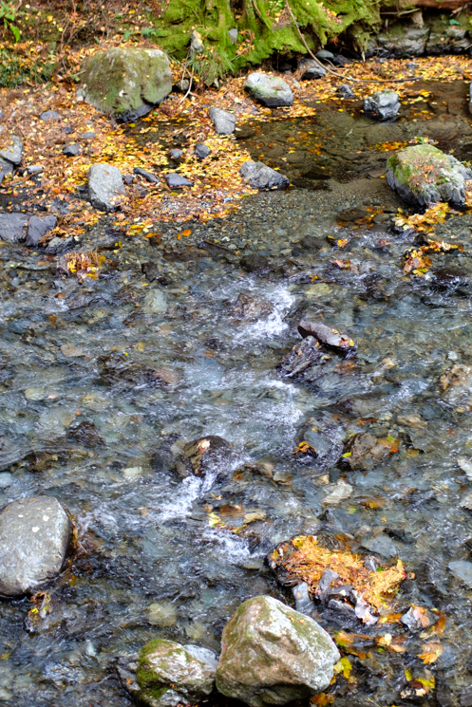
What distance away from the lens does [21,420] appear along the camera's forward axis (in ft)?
14.1

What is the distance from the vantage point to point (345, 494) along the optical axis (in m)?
3.74

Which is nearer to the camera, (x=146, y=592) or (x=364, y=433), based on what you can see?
(x=146, y=592)

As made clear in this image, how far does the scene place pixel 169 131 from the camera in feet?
26.4

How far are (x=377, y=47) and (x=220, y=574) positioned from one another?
9.53 metres

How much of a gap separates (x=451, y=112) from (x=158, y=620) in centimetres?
764

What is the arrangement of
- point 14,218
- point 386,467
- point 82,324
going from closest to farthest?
point 386,467, point 82,324, point 14,218

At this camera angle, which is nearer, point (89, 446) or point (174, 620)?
point (174, 620)

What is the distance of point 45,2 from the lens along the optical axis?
906 centimetres

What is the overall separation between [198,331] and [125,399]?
91 centimetres

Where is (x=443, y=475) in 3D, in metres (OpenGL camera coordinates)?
(1.22, -0.71, -3.77)

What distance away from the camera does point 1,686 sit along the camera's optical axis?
2927mm

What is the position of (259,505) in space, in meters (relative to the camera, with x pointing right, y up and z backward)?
(0.14, -0.86, -3.72)

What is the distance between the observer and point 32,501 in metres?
3.59

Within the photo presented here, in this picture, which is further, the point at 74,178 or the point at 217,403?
the point at 74,178

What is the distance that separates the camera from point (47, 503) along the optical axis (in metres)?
3.57

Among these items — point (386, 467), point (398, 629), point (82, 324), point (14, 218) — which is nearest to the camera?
point (398, 629)

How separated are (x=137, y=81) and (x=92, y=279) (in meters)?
3.90

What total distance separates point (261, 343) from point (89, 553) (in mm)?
2092

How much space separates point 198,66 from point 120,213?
3505 millimetres

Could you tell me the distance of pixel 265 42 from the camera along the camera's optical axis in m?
9.27

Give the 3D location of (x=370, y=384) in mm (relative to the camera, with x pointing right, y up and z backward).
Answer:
(945, -216, -4481)

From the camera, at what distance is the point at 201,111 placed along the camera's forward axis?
848cm
